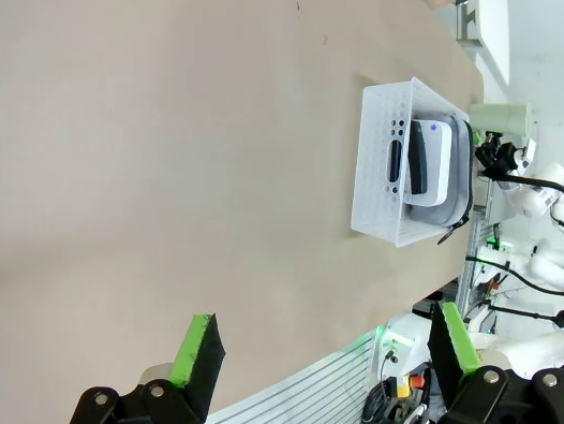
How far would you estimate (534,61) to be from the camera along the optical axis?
3058 millimetres

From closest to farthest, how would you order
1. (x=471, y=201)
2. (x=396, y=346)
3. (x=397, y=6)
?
(x=397, y=6) → (x=471, y=201) → (x=396, y=346)

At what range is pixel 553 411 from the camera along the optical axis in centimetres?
6.9

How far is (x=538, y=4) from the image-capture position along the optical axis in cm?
250.9

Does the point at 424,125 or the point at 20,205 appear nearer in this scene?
the point at 20,205

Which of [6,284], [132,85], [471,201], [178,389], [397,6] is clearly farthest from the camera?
[471,201]

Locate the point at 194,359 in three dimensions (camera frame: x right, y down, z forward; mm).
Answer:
(-26, 44, 108)

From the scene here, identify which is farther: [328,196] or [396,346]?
[396,346]

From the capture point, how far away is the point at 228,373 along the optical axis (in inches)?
14.99

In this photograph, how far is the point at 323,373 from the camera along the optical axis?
82.0cm

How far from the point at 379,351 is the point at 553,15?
336.5 centimetres

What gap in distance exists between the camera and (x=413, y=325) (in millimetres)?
1007

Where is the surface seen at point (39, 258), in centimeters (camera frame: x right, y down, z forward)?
(-16.4, 3.0, 22.5)

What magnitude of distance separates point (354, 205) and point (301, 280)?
0.131 metres

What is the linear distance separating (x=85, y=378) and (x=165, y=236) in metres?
0.133

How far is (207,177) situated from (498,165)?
0.865 meters

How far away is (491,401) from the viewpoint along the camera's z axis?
7.8 cm

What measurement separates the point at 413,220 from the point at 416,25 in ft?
1.142

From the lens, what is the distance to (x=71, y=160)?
0.772 feet

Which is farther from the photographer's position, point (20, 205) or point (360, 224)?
point (360, 224)

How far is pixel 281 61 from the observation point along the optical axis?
37.2 cm

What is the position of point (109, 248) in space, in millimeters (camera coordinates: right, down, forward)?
(-128, 27, 267)

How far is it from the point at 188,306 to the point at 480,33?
3.837 feet
